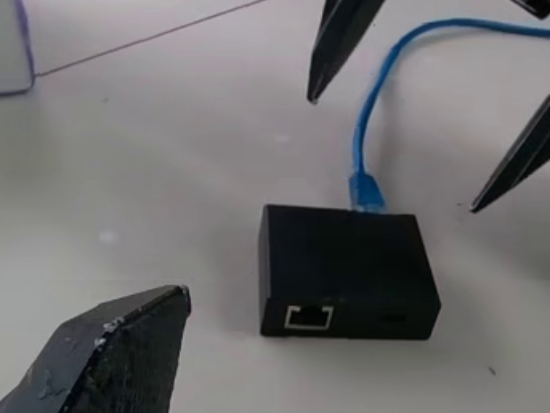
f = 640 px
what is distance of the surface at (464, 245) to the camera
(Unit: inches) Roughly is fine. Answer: 9 inches from the camera.
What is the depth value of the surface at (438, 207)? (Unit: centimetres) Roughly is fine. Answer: The depth is 24 centimetres.
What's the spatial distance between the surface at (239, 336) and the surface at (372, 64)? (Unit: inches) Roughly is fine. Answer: I get 7 inches.
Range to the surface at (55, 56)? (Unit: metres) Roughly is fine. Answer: The surface at (55, 56) sits about 0.29 metres away.
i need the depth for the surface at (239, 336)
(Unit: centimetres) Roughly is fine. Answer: That's 19 centimetres.
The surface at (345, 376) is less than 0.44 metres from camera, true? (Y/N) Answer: Y
